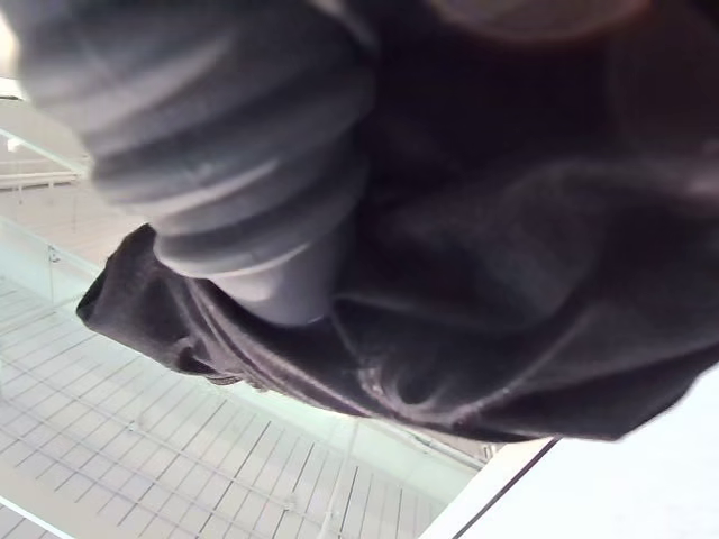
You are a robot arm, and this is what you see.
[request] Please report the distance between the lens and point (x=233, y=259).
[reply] 1.9 in
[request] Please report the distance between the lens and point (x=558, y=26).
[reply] 2.0 in
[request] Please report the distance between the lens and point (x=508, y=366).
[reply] 2.4 in
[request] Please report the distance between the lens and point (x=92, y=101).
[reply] 1.4 in
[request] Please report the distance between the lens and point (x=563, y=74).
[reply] 2.1 in
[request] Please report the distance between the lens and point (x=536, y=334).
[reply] 2.4 in
